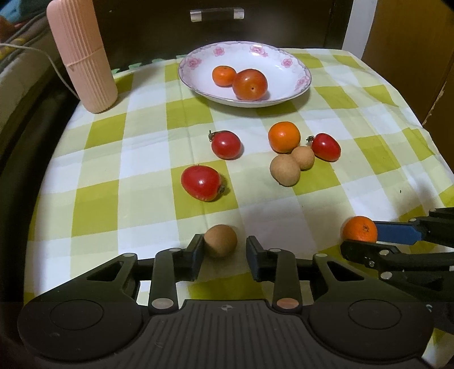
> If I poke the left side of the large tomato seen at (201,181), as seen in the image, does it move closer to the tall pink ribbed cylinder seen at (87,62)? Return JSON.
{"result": "no"}
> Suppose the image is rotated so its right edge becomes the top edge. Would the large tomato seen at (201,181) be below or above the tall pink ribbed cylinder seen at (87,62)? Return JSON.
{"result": "above"}
